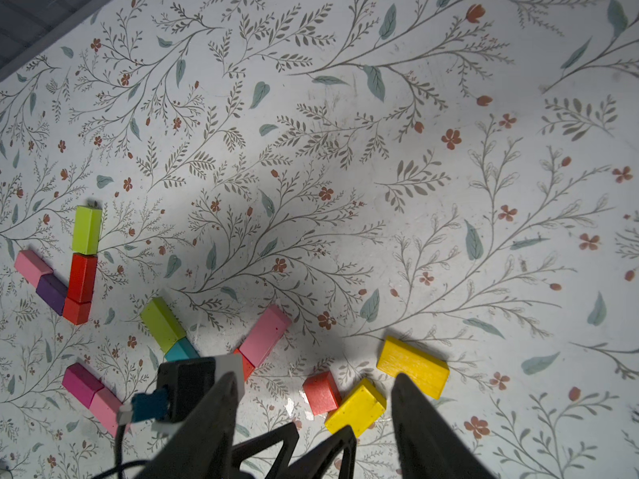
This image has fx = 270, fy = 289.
Which sits in front relative to the camera, point (464, 140) or point (110, 434)?
a) point (110, 434)
b) point (464, 140)
Answer:
b)
In this picture, how far from the camera is point (253, 405)?
a) 31.8 cm
b) 19.9 cm
Answer:
a)
From the camera, how far is point (33, 261)?
a) 136.7 cm
b) 74.1 cm
c) 40.2 cm
Answer:
c)
